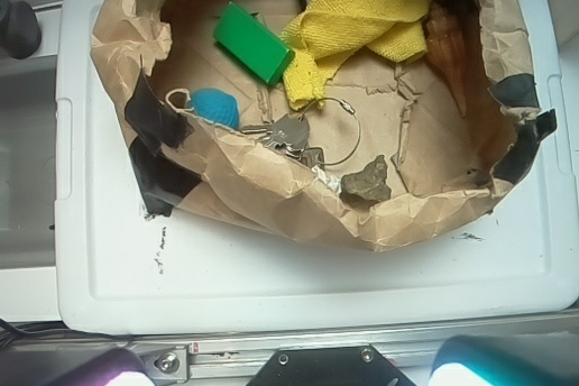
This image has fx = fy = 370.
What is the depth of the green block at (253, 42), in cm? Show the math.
Physical size ≈ 3.1 cm
Edge pixels: (238, 60), (266, 28)
Size in pixels = √((266 - 238)² + (60 - 28)²) = 43 px
Depth = focal length · physical size / size in pixels = 370 · 3.1 / 43 = 26.7 cm
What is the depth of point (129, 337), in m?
0.292
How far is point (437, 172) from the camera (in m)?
0.279
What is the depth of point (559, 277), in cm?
28.0
